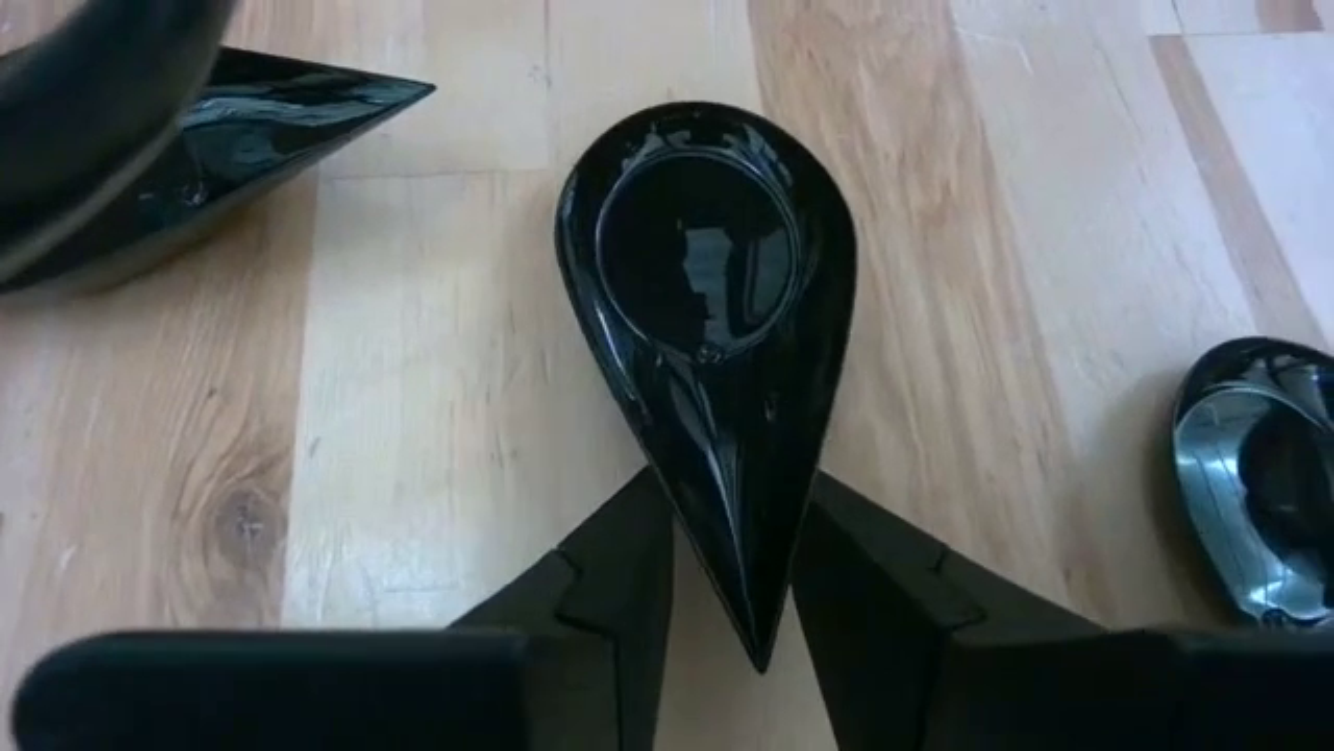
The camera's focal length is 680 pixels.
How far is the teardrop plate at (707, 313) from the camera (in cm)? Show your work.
Actual size: about 3.7 cm
Edge pixels: (630, 426), (850, 316)
Apparent size = sqrt((850 - 630)^2 + (426 - 316)^2) = 246 px
Distance from the camera = focal length * actual size / apparent size = 680 * 3.7 / 246 = 10.2 cm
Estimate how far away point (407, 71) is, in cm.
13.7
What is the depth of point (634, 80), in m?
0.14
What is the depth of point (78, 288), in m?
0.11
